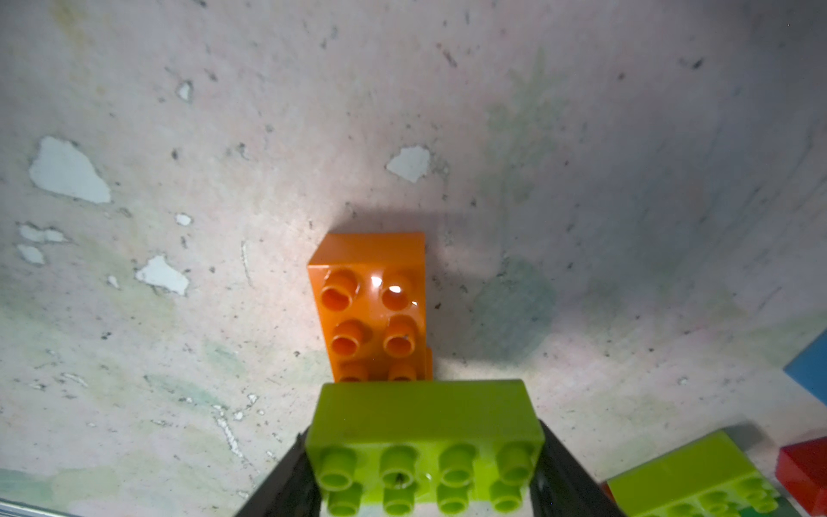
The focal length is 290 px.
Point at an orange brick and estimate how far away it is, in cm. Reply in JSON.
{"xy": [366, 270], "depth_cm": 7.8}
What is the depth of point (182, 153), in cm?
8.4
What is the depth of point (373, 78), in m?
0.075
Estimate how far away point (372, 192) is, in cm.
8.9
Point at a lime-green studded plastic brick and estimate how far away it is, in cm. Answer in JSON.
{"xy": [403, 444], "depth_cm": 6.9}
